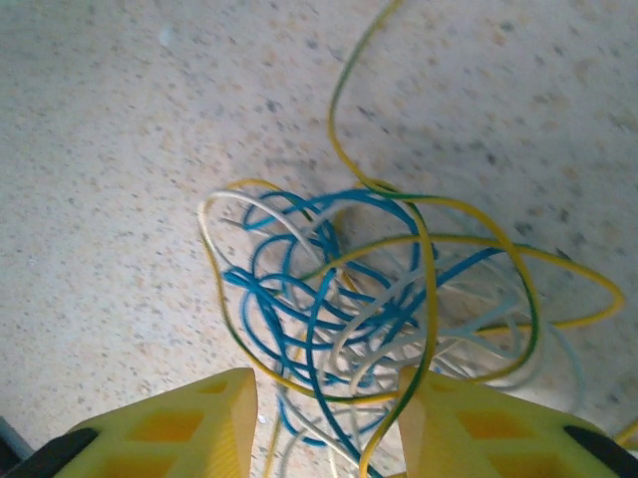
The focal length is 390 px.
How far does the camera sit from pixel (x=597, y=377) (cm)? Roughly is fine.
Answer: I'd say 10 centimetres.
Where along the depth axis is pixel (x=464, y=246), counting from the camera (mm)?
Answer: It's roughly 115 millimetres from the lens.
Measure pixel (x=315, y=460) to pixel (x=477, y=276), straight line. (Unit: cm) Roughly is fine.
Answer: About 9 centimetres.
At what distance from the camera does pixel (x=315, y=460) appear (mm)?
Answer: Somewhere near 148 millimetres.
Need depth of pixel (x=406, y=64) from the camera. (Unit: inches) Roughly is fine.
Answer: 5 inches or so.
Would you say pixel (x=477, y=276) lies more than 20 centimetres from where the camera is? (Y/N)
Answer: N
